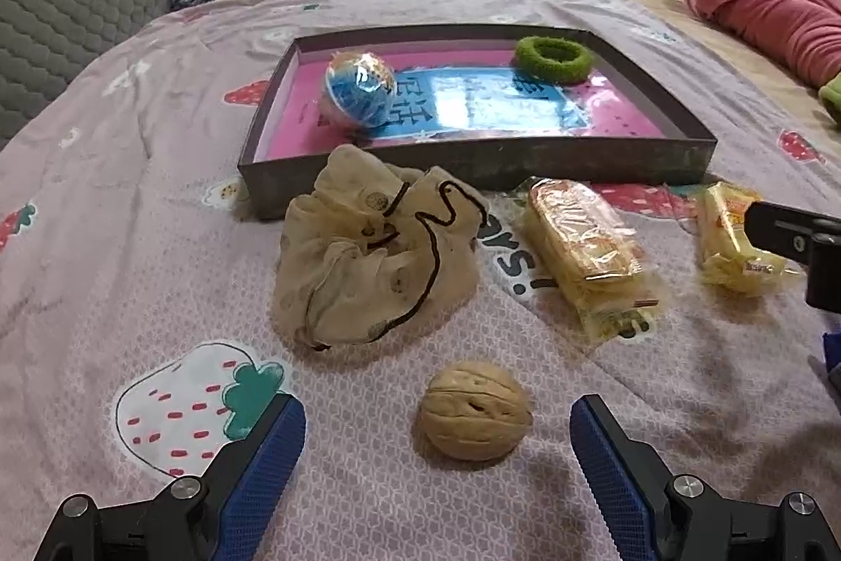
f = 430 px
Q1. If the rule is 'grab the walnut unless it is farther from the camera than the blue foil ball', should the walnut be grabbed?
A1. yes

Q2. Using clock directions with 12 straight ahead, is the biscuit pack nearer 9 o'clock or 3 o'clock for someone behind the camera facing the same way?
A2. 3 o'clock

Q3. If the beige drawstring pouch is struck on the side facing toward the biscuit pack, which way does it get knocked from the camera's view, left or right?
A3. left

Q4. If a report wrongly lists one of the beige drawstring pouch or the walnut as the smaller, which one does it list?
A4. the beige drawstring pouch

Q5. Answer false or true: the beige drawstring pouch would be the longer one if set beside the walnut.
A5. true

